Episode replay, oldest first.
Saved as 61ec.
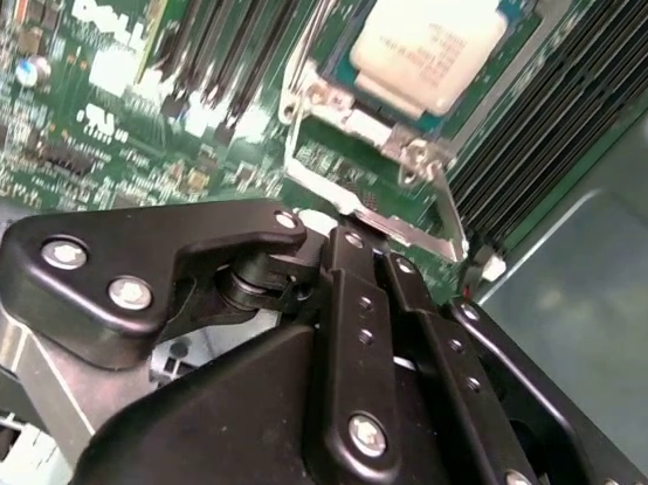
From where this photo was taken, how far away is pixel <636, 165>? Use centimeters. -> 17.7 centimetres.
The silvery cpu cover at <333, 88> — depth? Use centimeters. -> 16.9 centimetres.
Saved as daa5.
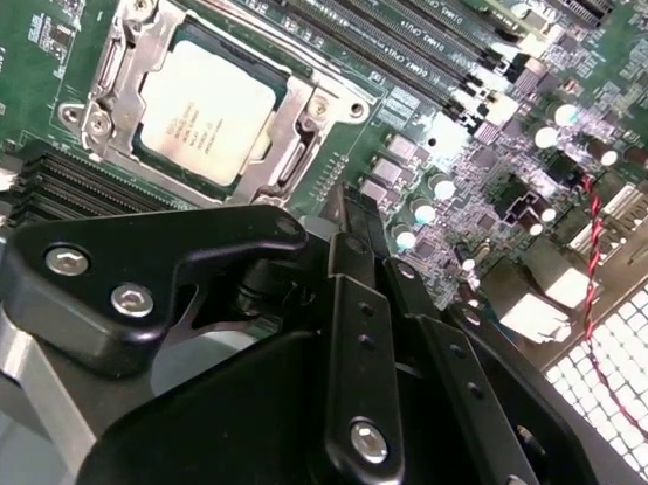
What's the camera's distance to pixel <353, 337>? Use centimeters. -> 8.3 centimetres.
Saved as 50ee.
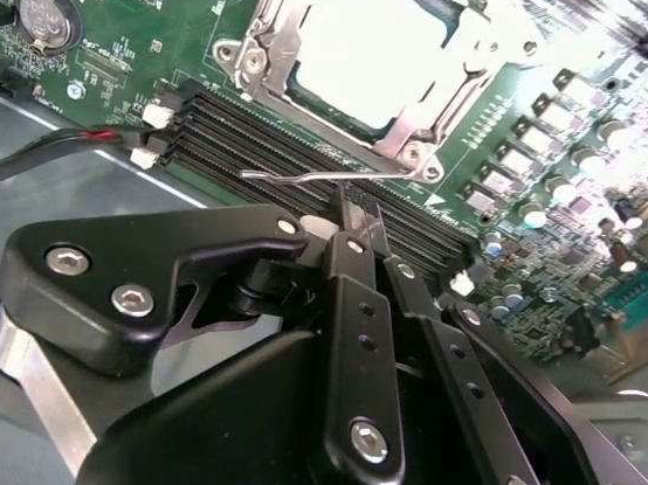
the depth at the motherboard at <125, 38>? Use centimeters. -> 17.6 centimetres.
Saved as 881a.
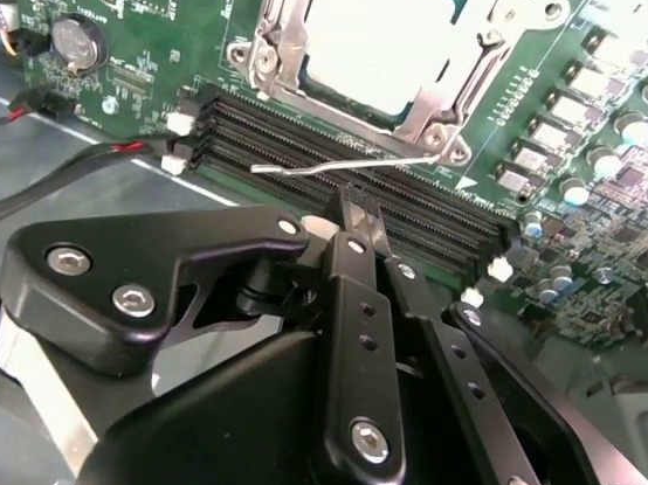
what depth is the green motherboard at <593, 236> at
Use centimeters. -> 19.0 centimetres.
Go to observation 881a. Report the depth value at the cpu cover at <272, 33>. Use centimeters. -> 16.4 centimetres.
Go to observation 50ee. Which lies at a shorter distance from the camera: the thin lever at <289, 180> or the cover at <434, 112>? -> The cover.
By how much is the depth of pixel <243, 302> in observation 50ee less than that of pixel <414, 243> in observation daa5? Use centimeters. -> 9.1 centimetres.
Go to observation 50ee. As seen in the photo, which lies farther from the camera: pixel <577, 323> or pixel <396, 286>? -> Pixel <577, 323>.
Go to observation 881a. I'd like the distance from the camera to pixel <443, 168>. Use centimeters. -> 18.7 centimetres.
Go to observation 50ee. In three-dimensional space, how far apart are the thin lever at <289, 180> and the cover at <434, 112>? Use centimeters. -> 6.6 centimetres.
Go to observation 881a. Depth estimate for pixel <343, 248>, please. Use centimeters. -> 11.9 centimetres.
